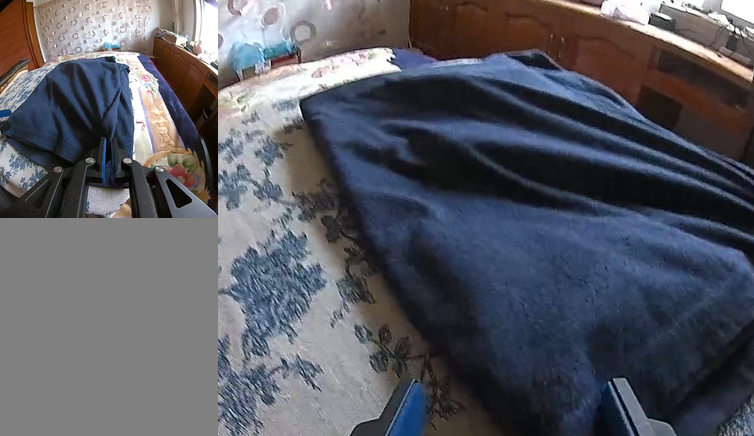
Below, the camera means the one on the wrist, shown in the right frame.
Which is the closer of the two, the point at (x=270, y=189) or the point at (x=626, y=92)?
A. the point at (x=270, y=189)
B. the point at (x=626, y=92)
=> A
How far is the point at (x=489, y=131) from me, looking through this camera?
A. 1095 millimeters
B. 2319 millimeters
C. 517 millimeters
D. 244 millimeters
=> D
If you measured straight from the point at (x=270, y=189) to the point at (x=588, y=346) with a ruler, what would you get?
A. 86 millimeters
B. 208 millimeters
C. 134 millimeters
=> B
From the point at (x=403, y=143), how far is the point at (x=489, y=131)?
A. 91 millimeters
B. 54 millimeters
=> B
